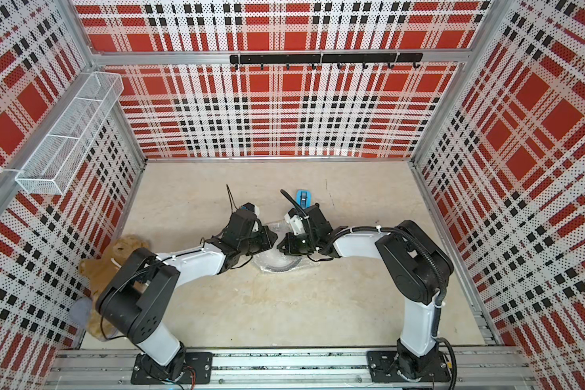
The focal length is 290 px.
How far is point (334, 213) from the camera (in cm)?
107.0
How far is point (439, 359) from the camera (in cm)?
75.5
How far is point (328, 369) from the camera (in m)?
0.761
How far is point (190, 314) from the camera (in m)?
0.840
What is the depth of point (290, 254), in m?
0.868
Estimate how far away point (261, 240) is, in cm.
81.7
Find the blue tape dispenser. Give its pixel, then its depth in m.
(303, 198), 1.046 m
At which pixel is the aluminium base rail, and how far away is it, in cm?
(276, 379), 74.6 cm
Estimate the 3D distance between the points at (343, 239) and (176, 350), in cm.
45.0
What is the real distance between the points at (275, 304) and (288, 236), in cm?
20.5
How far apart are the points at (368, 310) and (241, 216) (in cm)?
48.0
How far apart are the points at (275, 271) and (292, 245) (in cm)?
10.3
